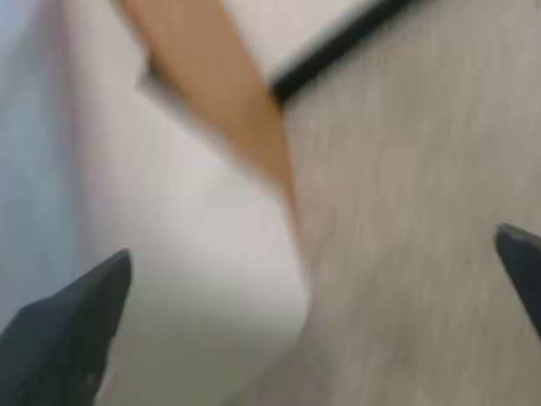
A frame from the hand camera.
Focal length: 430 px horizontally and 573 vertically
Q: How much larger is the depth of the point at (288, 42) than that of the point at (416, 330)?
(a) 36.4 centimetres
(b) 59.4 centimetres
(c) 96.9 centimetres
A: a
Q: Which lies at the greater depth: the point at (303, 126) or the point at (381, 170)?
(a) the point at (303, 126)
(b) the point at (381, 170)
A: a
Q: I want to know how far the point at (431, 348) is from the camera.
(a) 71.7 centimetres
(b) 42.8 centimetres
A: b
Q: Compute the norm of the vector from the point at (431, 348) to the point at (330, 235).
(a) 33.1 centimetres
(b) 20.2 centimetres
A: b
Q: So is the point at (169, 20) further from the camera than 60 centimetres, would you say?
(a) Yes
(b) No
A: b
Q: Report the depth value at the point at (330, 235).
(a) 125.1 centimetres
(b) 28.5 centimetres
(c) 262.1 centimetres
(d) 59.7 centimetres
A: d
